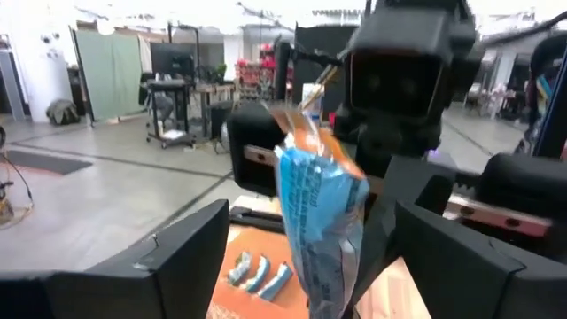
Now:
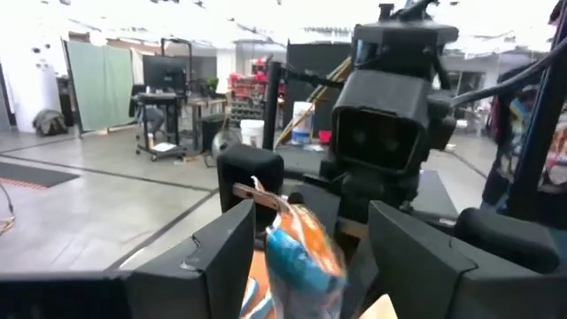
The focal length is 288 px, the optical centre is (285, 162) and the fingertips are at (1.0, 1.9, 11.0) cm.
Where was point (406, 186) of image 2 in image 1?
[427, 134]
